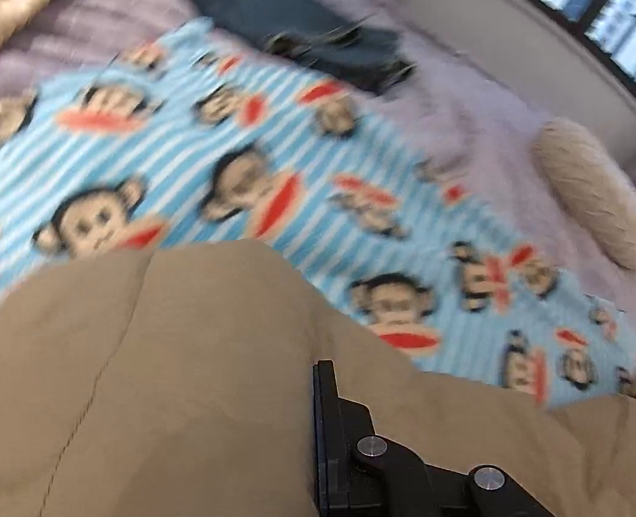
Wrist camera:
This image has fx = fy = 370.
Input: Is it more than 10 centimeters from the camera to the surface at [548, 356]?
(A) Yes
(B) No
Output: (A) Yes
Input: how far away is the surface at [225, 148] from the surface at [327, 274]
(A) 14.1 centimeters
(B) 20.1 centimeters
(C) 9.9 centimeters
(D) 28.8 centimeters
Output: (C) 9.9 centimeters
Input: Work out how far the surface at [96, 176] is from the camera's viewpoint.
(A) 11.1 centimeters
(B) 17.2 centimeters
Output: (B) 17.2 centimeters
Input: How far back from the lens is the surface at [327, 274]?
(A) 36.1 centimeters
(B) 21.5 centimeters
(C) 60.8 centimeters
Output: (B) 21.5 centimeters
